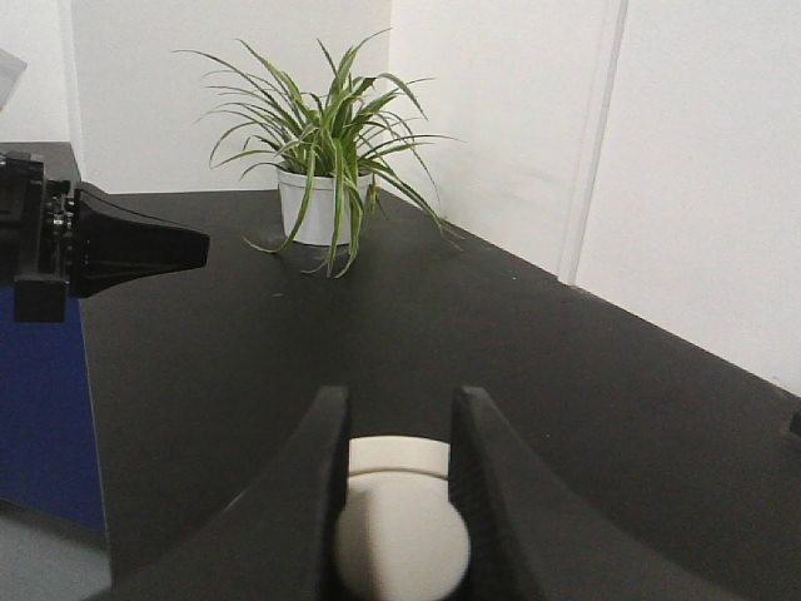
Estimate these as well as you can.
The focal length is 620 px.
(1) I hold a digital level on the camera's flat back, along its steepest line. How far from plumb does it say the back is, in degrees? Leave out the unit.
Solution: 23
